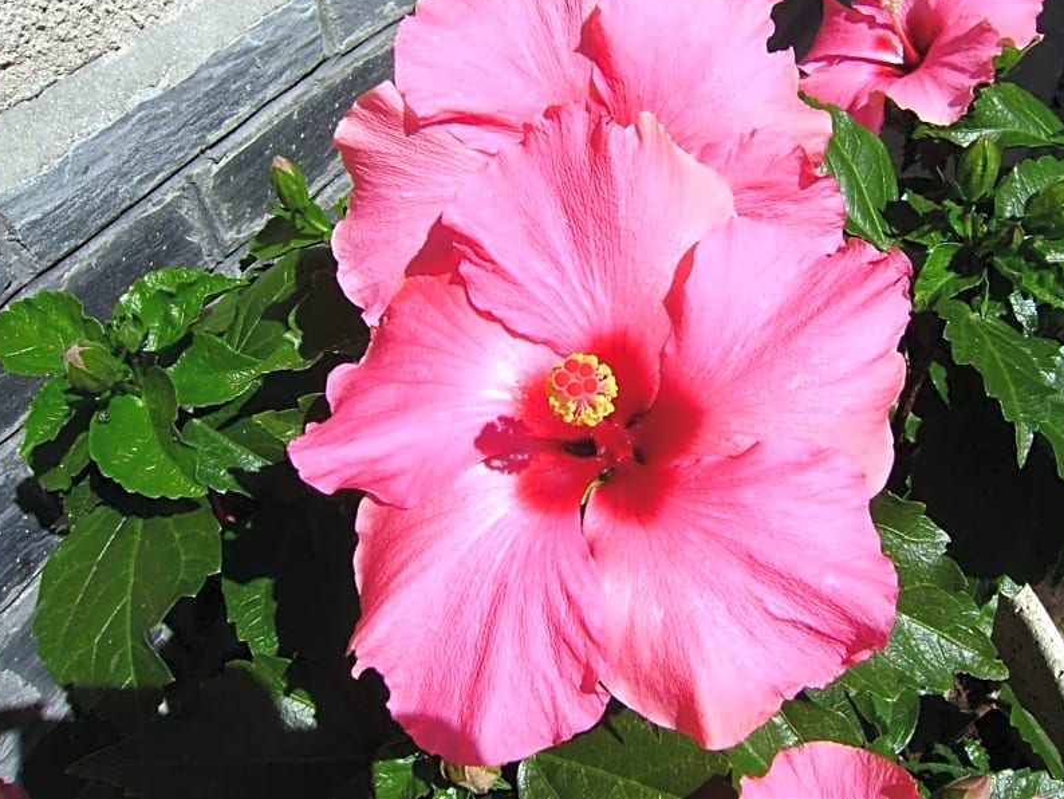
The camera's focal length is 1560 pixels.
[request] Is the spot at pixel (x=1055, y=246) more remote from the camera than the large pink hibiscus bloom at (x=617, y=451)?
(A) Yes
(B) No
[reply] A
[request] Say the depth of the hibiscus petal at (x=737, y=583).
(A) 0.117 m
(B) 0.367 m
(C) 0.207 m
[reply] B
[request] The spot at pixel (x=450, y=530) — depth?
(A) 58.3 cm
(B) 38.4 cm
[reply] B
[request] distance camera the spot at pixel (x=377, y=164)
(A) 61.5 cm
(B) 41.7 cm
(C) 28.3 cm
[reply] B
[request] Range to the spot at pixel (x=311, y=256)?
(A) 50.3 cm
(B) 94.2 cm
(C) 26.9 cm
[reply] A
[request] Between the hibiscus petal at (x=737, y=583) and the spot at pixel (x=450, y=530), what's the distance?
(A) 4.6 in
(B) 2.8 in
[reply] B
